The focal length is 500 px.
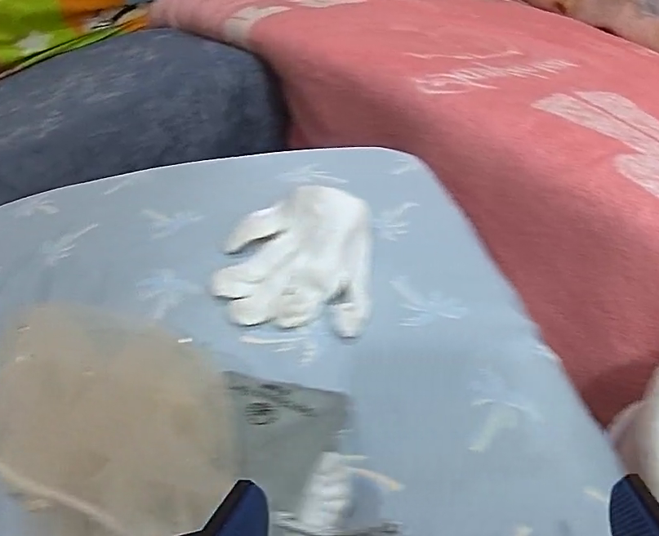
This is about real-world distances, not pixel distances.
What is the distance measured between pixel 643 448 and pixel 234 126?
2.142 ft

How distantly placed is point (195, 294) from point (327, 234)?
9.1 cm

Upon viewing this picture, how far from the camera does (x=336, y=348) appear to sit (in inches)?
10.99

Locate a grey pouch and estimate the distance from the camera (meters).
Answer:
(285,443), 0.211 meters

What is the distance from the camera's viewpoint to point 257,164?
0.434 metres

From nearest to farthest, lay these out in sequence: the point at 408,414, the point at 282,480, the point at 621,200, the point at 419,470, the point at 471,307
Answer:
the point at 282,480
the point at 419,470
the point at 408,414
the point at 471,307
the point at 621,200

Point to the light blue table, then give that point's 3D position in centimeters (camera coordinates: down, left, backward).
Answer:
[445, 433], at (8.3, -5.7, -23.7)

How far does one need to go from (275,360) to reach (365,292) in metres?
0.072

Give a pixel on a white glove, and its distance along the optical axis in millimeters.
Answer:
[296, 261], 308 millimeters

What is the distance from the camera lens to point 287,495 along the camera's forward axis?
18.6 cm

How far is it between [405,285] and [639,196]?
0.690ft

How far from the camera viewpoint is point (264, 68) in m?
0.694

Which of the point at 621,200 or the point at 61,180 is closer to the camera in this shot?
the point at 621,200

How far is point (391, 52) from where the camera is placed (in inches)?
21.43

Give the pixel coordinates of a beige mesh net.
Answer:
(103, 433)

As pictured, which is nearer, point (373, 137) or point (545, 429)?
point (545, 429)

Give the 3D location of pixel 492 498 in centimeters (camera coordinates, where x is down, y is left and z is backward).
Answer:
(10.8, -7.4, -20.8)

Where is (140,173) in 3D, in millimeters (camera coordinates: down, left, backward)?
(-88, 173, -427)

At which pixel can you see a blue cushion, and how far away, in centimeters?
[61, 115], 58.2 centimeters

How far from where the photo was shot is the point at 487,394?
0.836 feet

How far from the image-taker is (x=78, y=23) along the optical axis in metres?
0.791

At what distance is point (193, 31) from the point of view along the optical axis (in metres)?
0.800
